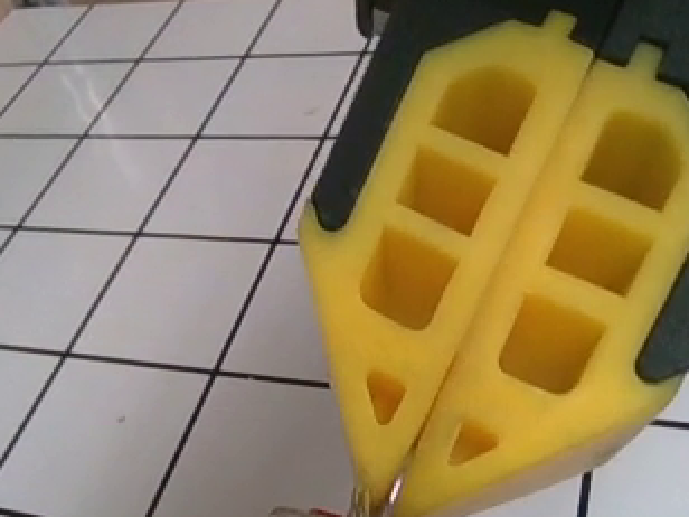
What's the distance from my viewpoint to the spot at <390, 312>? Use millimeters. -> Approximately 121 mm.
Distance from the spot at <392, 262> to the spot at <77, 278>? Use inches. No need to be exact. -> Approximately 19 in.
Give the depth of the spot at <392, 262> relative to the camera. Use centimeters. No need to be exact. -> Approximately 12 cm.
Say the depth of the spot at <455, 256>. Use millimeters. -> Approximately 109 mm.
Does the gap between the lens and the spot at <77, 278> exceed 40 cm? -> Yes.
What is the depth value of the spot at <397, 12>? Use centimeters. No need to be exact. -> Approximately 11 cm.
